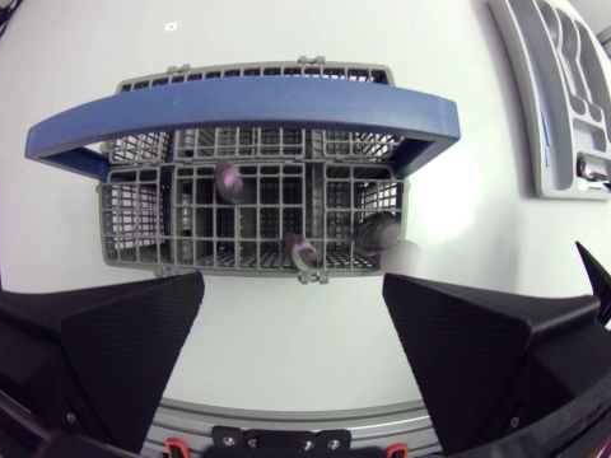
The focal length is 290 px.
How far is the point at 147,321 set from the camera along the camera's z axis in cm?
6.8

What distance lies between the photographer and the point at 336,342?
1.002 ft

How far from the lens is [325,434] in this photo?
10.42 inches

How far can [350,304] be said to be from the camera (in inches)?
11.99

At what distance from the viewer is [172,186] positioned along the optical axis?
7.04 inches

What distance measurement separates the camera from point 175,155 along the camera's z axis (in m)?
0.178

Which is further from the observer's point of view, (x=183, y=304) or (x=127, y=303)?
(x=183, y=304)

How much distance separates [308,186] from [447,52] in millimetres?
300

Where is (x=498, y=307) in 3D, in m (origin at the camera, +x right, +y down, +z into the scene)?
(0.041, 0.017, 0.050)

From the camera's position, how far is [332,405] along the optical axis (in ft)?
1.011

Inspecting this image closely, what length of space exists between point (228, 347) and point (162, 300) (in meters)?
0.258

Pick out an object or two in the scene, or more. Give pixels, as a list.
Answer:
- basket (242, 202)

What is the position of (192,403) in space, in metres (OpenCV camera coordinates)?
(-0.141, 0.229, 0.303)

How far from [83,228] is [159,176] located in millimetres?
228

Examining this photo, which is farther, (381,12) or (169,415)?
(381,12)

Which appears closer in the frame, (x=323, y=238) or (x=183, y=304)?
(x=183, y=304)

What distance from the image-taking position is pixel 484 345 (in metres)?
0.050

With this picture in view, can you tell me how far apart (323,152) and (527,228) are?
0.320m
